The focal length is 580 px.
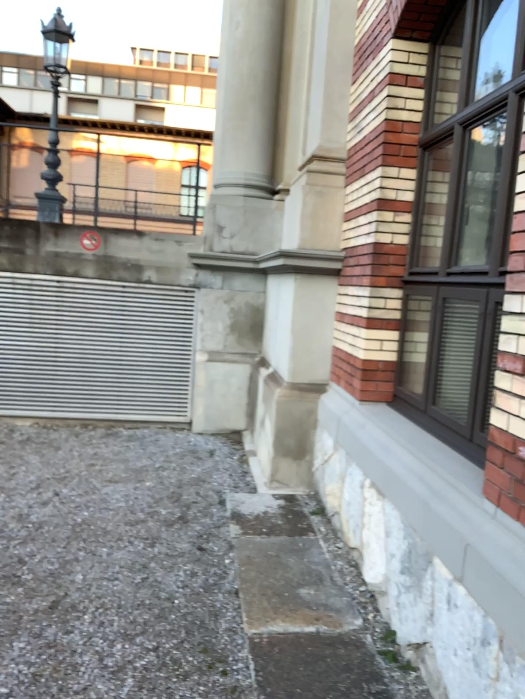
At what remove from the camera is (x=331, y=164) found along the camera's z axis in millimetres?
4633

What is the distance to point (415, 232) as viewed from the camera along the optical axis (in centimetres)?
388

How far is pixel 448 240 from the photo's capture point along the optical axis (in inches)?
154

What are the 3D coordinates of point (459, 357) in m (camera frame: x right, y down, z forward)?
(1.24, 0.10, 3.67)

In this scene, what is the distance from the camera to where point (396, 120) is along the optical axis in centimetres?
373

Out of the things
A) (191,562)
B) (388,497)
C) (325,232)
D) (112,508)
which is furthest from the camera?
(325,232)

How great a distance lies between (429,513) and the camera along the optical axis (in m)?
2.50

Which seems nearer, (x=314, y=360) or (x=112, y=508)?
(x=112, y=508)

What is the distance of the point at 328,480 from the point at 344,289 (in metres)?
1.46

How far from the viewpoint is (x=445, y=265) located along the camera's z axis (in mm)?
3920

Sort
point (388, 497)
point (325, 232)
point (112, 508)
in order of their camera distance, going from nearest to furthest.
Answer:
1. point (388, 497)
2. point (112, 508)
3. point (325, 232)

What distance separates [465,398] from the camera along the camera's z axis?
3277mm

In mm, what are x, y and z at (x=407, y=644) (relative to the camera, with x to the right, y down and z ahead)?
(658, 1365, 2633)

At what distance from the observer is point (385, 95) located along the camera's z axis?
12.3 ft

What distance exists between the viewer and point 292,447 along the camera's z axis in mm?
4758

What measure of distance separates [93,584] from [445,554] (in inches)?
73.9

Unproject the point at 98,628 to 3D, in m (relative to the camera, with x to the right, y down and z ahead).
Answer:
(-0.77, 1.35, 2.75)

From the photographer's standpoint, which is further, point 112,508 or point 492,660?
point 112,508

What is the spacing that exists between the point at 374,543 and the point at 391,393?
42.3 inches

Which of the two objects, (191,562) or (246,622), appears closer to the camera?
(246,622)

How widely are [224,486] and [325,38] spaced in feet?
12.6

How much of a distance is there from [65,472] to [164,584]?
77.8 inches

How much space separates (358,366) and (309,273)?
93 cm
